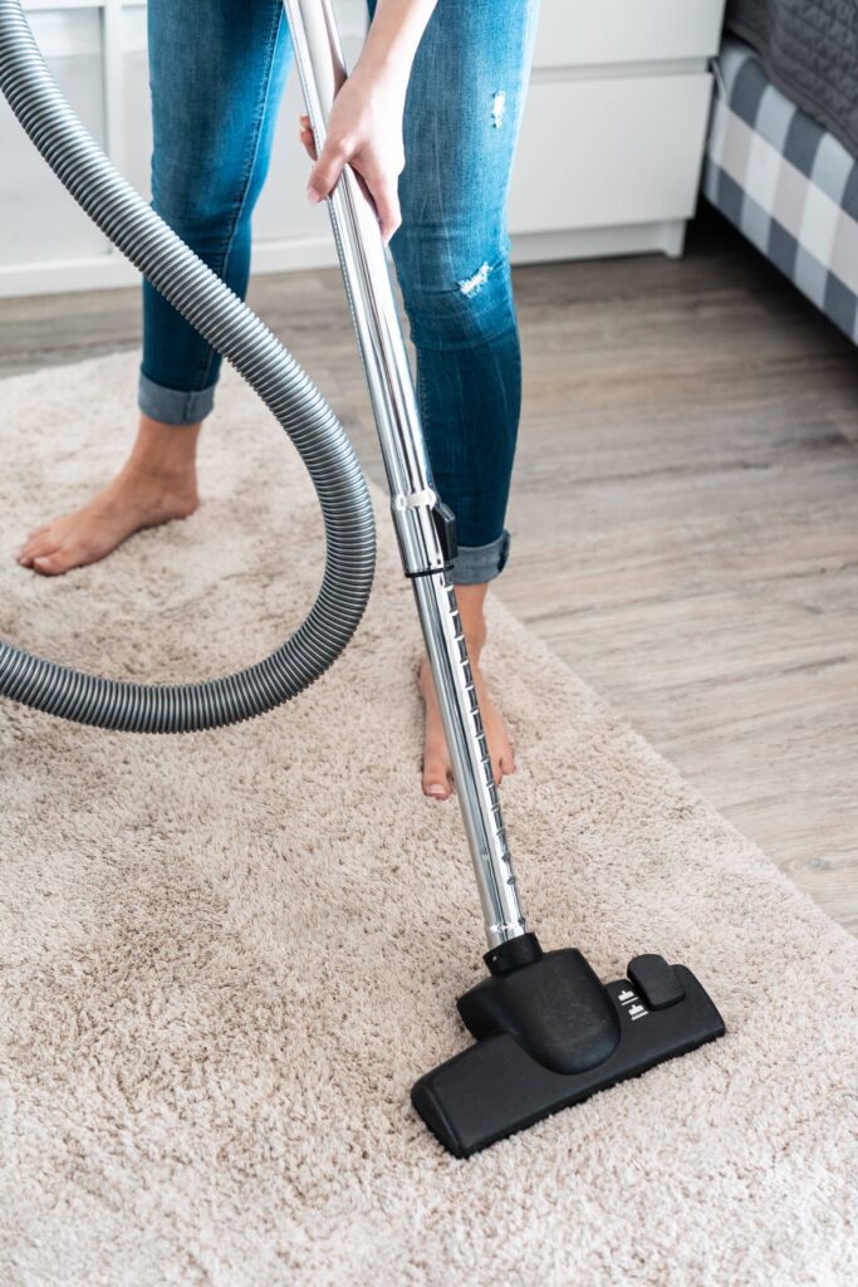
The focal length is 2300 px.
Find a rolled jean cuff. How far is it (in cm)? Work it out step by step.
Location: (173, 404)
Endpoints: (138, 396), (211, 409)
Size in pixels = √((211 - 138)² + (409 - 396)²) = 74 px
Real size ≈ 9.5 cm
Depth = focal length · real size / size in pixels = 2300 · 9.5 / 74 = 295.3 cm
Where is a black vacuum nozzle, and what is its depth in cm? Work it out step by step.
Location: (555, 1040)
Endpoints: (415, 1102), (695, 980)
Size in pixels = √((695 - 415)² + (1102 - 980)²) = 305 px
Real size ≈ 30.2 cm
Depth = focal length · real size / size in pixels = 2300 · 30.2 / 305 = 227.7 cm
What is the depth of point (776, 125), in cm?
355.5
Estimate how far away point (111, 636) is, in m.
2.867
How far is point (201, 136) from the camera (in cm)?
267.3
